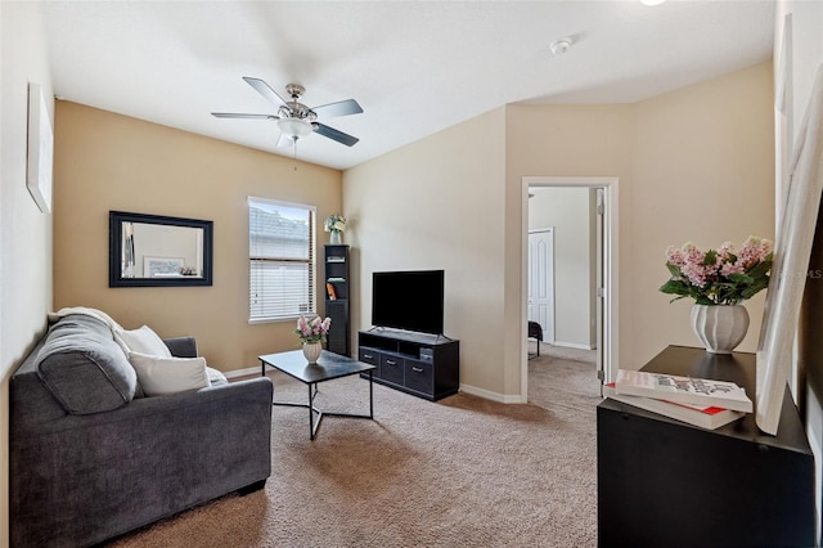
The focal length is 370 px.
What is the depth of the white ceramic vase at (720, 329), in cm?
159.3
